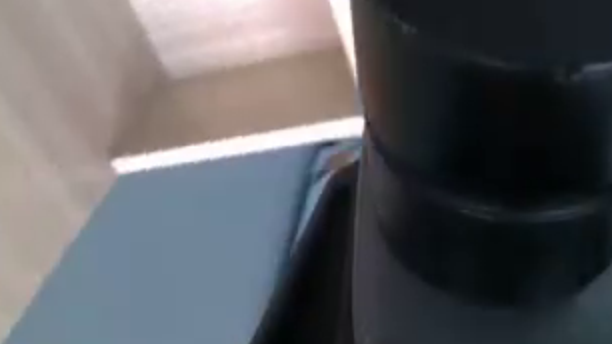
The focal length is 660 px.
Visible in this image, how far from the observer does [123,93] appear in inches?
25.08

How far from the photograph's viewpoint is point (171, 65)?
0.689 meters

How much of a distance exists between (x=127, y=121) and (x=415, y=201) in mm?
597

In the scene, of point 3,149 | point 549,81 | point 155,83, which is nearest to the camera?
point 549,81

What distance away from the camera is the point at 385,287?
77mm

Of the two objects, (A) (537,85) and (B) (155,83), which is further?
(B) (155,83)

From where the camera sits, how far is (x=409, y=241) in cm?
7.3

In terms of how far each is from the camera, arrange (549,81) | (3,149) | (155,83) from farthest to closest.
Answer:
(155,83) > (3,149) > (549,81)

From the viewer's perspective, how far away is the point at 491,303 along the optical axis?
0.239 feet

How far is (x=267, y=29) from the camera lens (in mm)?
645

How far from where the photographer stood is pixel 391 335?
0.073 meters

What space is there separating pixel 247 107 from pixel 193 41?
102mm

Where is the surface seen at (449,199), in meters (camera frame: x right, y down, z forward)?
(0.014, 0.003, 0.063)

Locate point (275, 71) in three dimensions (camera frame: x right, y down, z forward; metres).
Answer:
(-0.027, -0.096, 0.649)

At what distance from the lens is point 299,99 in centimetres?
60.3

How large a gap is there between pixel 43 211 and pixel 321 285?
466mm

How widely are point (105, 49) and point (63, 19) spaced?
53 mm

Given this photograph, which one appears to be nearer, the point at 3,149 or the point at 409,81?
the point at 409,81

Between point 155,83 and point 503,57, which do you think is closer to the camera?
point 503,57

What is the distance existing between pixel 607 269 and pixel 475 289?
17 mm

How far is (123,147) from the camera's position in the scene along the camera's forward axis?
0.609 m

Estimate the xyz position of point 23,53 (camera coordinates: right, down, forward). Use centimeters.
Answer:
(-20.6, -8.7, 53.1)
